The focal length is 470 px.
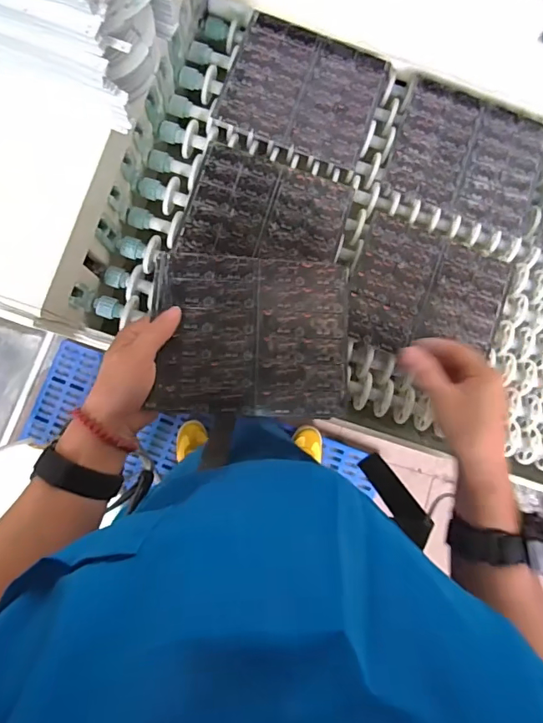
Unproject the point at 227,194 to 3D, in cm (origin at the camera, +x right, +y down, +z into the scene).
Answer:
(-4.8, -18.3, 49.7)

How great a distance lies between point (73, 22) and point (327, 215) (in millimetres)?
302

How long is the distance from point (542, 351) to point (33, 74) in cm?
58.5

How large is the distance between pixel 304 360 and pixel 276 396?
4.3cm

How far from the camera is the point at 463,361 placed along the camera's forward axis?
1.396ft

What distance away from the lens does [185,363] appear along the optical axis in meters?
0.415

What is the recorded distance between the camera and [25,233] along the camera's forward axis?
1.266 ft

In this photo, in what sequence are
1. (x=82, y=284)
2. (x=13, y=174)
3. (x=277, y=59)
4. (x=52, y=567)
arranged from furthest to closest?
(x=277, y=59) → (x=82, y=284) → (x=13, y=174) → (x=52, y=567)

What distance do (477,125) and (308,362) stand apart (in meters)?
0.352

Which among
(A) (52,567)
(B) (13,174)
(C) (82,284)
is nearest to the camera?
(A) (52,567)

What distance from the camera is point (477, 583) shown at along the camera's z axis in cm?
41.9

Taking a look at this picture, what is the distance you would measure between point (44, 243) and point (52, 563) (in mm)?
258

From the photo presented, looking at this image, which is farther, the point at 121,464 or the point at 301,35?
the point at 301,35

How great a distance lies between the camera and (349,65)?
519 mm

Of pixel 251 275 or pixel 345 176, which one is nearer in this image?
pixel 251 275

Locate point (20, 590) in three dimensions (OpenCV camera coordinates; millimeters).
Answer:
(-130, 118, 249)

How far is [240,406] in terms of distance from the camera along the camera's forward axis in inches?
16.50

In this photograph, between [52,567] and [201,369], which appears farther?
[201,369]

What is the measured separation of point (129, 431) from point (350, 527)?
0.216m

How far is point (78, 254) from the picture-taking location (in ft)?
1.377

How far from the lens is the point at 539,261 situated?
545mm

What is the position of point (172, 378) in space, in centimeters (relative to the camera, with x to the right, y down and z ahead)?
(-8.8, 1.4, 41.5)

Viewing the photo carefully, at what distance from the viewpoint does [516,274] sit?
541 millimetres
